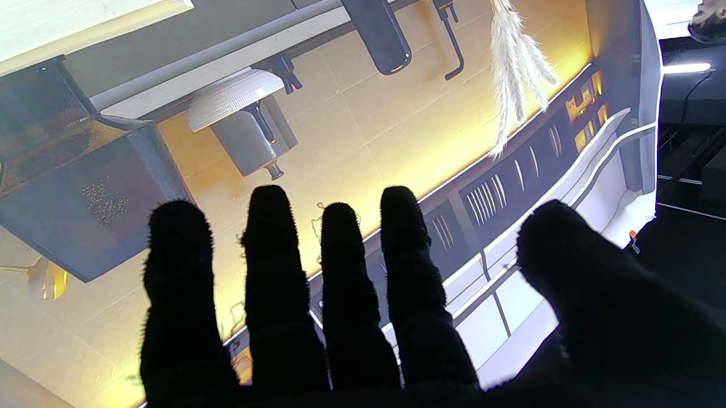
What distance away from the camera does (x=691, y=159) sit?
121.35 inches

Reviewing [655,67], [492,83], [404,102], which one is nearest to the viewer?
[404,102]

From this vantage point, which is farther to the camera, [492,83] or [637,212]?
[637,212]

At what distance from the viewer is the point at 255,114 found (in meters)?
0.47

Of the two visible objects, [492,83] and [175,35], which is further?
[492,83]

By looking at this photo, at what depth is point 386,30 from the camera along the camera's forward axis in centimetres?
55.7

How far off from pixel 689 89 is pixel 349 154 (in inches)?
173.96

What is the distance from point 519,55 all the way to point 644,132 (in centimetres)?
68.8

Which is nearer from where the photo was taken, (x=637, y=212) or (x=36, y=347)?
(x=36, y=347)

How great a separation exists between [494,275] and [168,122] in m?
0.75

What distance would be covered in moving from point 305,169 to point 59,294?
372 mm

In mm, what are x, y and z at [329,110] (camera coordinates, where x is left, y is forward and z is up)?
(49, 524, 157)

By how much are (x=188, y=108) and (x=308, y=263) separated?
311 millimetres

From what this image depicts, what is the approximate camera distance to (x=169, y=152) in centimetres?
42.8

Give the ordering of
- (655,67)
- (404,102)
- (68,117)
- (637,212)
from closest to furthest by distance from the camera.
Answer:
(68,117) < (404,102) < (655,67) < (637,212)

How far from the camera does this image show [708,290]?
2224mm

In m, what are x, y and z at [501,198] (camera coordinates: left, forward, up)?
(-0.343, 0.741, 0.013)

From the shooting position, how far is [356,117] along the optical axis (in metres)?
0.55

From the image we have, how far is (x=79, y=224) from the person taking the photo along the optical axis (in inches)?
15.54

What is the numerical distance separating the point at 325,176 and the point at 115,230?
1.017ft

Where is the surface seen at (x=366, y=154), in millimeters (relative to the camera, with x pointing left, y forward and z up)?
(-15, 568, 90)

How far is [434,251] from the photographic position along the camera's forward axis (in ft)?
2.23

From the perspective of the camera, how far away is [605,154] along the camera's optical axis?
0.98 meters
